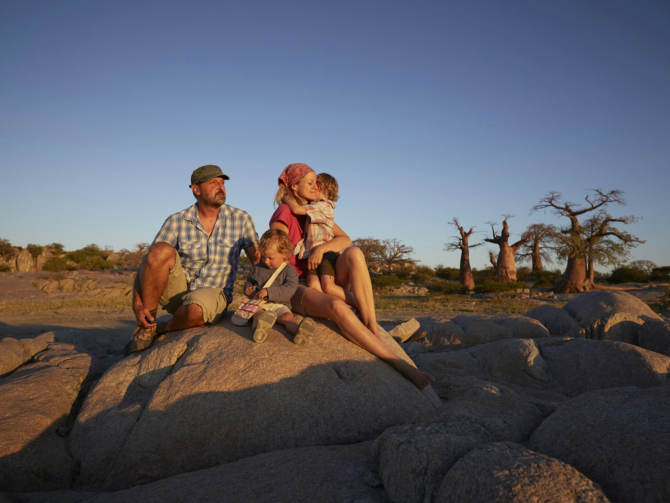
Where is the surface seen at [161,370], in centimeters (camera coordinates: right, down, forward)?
(-146, 100, 366)

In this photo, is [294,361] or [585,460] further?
[294,361]

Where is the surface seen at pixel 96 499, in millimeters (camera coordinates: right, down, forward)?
(-1250, 1299, 2287)

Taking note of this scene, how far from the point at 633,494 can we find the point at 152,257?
3.88 meters

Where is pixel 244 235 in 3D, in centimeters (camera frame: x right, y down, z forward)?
(-98, -17, 471)

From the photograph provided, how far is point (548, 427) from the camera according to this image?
6.60ft

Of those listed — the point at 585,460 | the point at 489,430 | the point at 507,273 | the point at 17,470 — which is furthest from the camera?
the point at 507,273

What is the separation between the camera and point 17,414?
3.17 metres

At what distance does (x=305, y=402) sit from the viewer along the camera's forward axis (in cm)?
305

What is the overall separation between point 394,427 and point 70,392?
3.01m

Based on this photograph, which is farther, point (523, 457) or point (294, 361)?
point (294, 361)

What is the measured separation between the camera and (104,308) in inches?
571

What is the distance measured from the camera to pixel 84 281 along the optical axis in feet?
72.7

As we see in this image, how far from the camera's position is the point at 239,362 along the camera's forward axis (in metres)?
3.34

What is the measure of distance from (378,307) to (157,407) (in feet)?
44.4

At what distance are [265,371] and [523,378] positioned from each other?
3.46 meters

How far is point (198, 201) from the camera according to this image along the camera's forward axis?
4.62 m

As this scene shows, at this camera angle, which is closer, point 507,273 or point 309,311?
point 309,311

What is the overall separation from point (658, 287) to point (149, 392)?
27.4 metres

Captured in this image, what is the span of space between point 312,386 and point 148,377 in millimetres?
1477

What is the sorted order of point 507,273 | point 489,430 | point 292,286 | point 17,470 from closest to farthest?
point 489,430
point 17,470
point 292,286
point 507,273

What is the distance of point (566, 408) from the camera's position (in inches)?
81.9

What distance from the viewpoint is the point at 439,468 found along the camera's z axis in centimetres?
184
